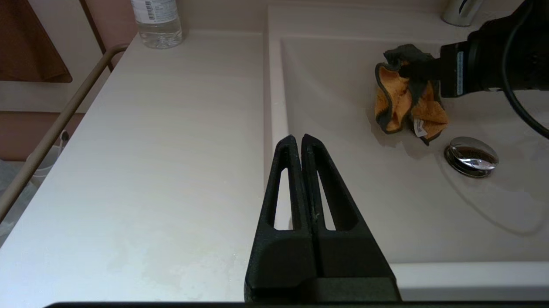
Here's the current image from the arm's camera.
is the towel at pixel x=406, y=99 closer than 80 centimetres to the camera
yes
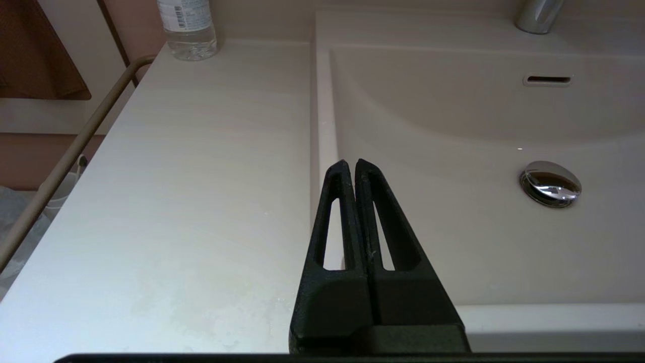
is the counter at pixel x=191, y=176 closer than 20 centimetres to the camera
no
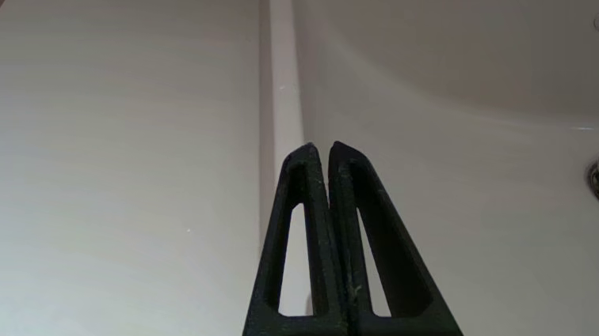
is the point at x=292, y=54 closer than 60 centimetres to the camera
yes
